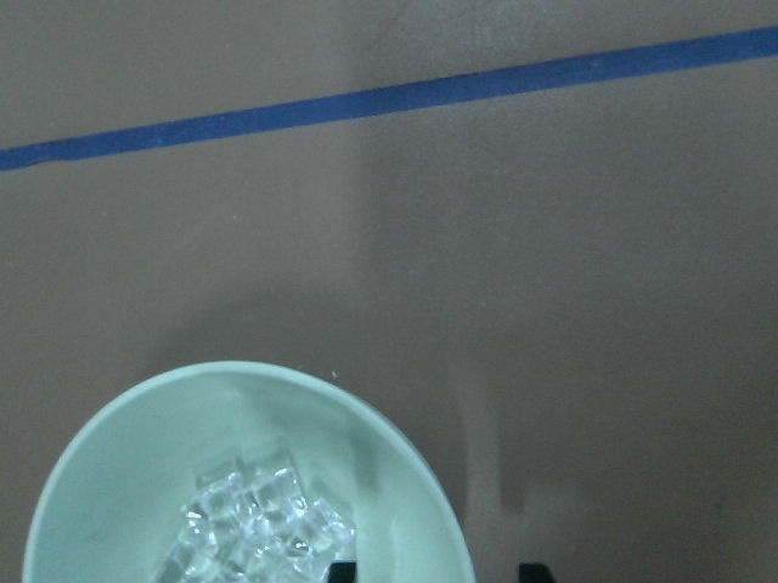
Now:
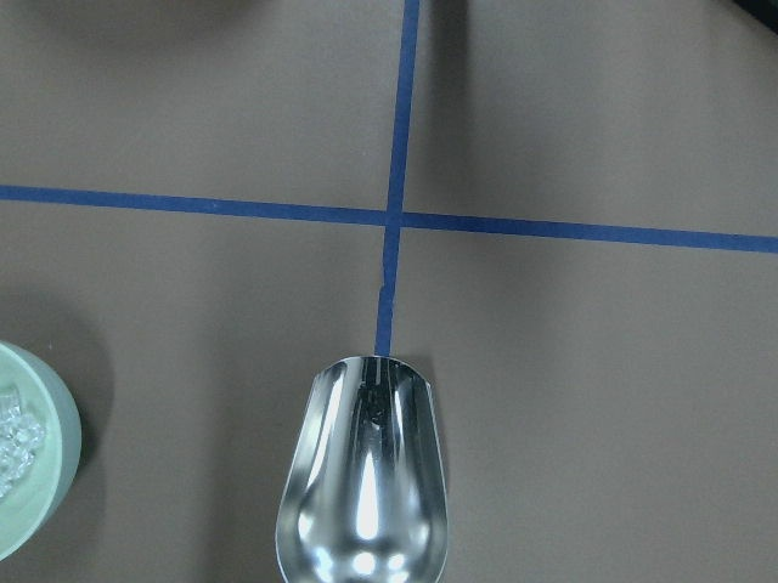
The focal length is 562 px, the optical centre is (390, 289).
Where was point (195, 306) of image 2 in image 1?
[596, 255]
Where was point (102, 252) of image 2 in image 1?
[400, 189]
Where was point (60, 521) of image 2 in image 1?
out of view
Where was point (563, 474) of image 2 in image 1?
out of view
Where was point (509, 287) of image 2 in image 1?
out of view
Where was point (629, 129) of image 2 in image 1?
out of view
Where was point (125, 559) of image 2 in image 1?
out of view
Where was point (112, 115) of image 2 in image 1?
out of view
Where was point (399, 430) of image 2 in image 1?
out of view
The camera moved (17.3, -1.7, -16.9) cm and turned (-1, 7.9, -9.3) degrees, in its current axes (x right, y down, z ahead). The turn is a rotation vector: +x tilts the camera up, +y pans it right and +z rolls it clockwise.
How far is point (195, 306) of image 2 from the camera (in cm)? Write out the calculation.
Same point in image 1: (596, 255)
Lens distortion: small
Corrected for the turn = (596, 255) rotated by (1, -7.9, 9.3) degrees = (516, 273)
Shift in x = 516 - 195 = 321 px
Pixels from centre = 516 - 390 = 126 px
Depth = (focal length * move right - pixels from centre * move ahead) / shift = (562 * 17.3 - 126 * (-16.9)) / 321 = (9722.6 - (-2129.4)) / 321 = 11852 / 321 = 36.9 cm
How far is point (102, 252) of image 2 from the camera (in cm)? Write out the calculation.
Same point in image 1: (400, 189)
Lens distortion: small
Corrected for the turn = (400, 189) rotated by (1, -7.9, 9.3) degrees = (339, 175)
Shift in x = 339 - 102 = 237 px
Pixels from centre = 339 - 390 = -51 px
Depth = (focal length * move right - pixels from centre * move ahead) / shift = (562 * 17.3 - (-51) * (-16.9)) / 237 = (9722.6 - 861.9) / 237 = 8860.7 / 237 = 37.4 cm
